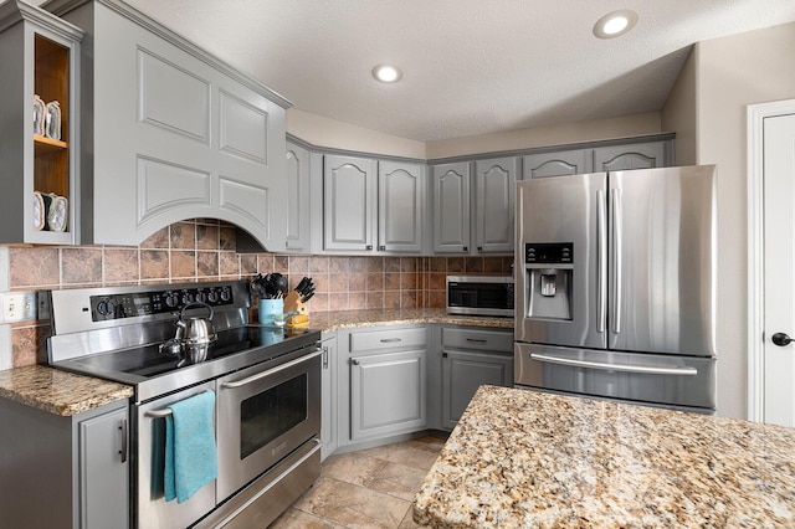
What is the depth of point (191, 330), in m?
1.759
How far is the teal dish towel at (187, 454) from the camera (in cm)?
134.1
